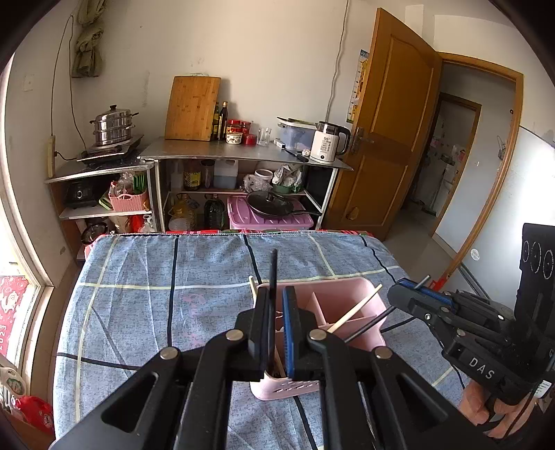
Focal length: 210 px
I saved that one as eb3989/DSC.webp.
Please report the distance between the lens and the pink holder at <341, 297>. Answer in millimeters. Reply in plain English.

Roughly 253 mm.

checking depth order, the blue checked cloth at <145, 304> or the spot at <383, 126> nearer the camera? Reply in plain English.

It's the blue checked cloth at <145, 304>.

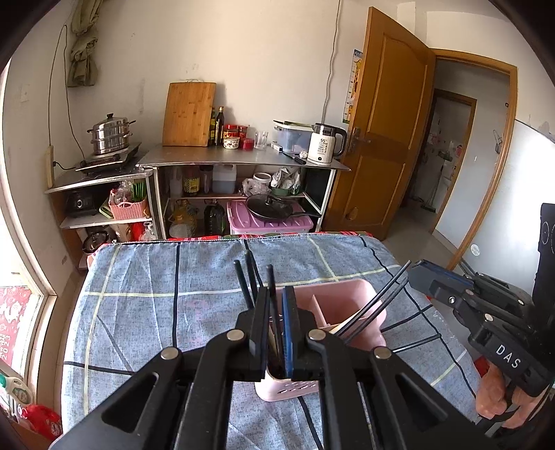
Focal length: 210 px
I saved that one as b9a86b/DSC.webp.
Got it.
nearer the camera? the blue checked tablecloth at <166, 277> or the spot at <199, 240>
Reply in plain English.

Going with the blue checked tablecloth at <166, 277>.

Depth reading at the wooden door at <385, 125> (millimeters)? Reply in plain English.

It's roughly 1194 mm from the lens.

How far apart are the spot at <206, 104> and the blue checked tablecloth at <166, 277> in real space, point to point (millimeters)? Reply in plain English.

Around 1176 mm, point to point.

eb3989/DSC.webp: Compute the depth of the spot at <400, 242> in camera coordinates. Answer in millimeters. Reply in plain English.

2066 mm, roughly.

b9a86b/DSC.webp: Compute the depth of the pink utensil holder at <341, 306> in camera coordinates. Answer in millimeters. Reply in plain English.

263 mm from the camera.

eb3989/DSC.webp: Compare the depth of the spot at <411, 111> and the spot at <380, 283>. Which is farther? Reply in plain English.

The spot at <411, 111> is deeper.

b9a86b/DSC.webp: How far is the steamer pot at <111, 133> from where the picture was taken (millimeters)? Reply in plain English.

781 mm or so.

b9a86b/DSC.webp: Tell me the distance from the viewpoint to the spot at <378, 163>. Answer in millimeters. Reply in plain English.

I'd estimate 1380 mm.

